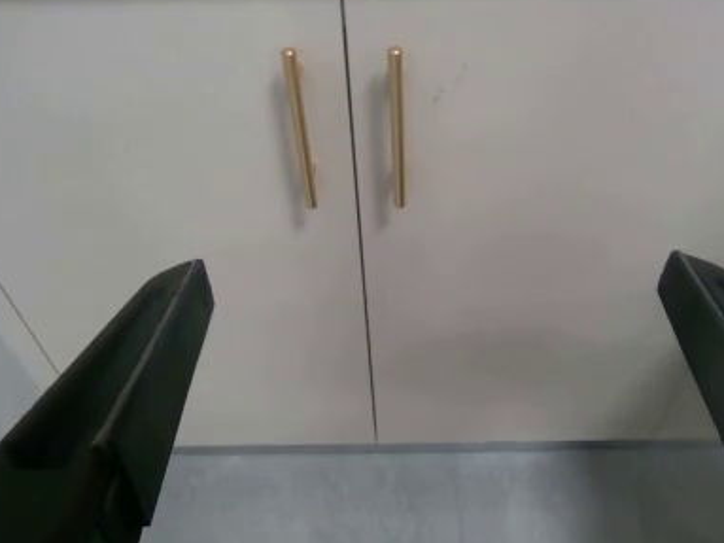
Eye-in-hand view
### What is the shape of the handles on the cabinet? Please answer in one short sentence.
The handles are straight, slender bars.

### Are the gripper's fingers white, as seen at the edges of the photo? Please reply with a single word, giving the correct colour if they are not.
Black

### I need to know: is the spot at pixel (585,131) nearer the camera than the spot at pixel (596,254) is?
yes

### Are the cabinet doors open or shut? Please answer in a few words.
They are shut.

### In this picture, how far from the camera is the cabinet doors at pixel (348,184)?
0.577 m

